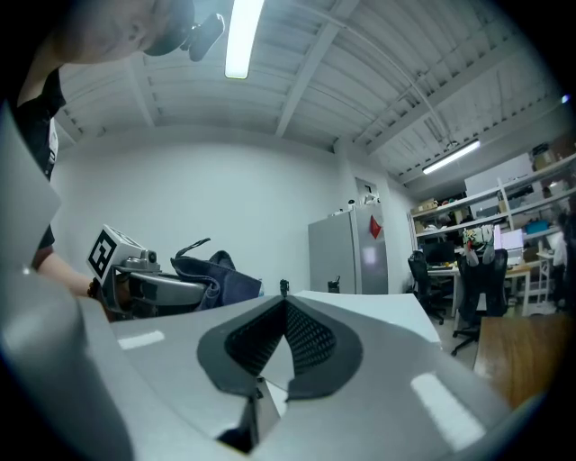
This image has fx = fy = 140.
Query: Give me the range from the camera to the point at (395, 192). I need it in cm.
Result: 242 centimeters
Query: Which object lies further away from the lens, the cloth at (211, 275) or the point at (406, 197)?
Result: the point at (406, 197)
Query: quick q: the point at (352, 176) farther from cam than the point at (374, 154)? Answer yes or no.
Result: no
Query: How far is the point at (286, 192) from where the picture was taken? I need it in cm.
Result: 148 centimeters
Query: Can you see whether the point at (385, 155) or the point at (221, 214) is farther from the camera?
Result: the point at (385, 155)
